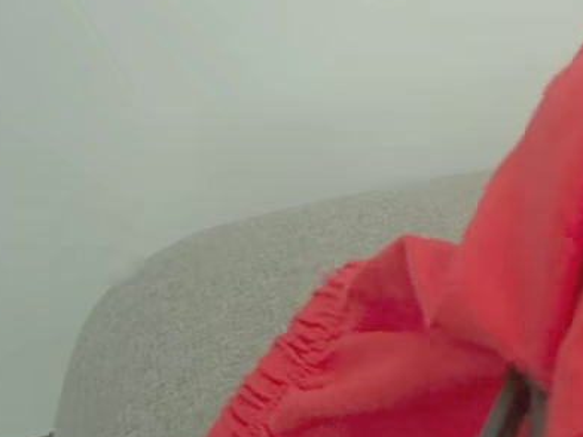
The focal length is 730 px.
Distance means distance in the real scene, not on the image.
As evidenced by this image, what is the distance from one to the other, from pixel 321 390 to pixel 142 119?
0.492m

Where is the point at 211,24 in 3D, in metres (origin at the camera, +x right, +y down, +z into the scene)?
(-0.050, -0.133, 0.586)

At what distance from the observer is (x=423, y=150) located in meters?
0.664

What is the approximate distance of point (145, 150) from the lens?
24.72 inches

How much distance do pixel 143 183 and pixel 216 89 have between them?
3.72 inches

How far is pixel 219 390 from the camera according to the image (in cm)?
29.4

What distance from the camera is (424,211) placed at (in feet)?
1.194

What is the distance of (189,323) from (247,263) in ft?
0.137

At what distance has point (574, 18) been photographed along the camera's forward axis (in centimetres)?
61.8

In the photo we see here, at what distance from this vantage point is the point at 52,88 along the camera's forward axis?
0.594 meters

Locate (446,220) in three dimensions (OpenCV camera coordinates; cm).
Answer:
(7.1, 0.0, 34.9)

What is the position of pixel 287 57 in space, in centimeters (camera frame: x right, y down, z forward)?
(0.1, -11.9, 60.5)

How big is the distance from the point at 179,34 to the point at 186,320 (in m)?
0.299

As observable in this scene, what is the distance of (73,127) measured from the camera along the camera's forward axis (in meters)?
0.610

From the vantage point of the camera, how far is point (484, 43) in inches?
24.41

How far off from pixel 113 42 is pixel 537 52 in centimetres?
32.3

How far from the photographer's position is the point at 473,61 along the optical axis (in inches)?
24.71

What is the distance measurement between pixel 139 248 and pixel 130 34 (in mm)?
172
